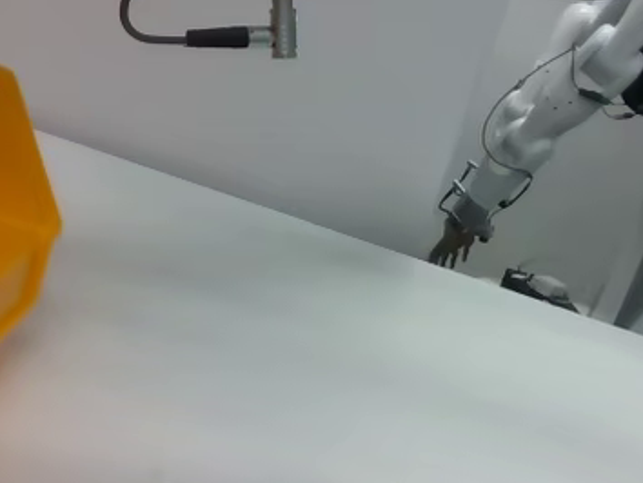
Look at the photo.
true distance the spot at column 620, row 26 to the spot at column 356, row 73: 122.9 centimetres
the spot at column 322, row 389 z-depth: 55.2 centimetres
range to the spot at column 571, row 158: 236.1 centimetres
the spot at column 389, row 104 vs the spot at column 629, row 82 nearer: the spot at column 389, row 104
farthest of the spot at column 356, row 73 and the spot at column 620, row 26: the spot at column 620, row 26
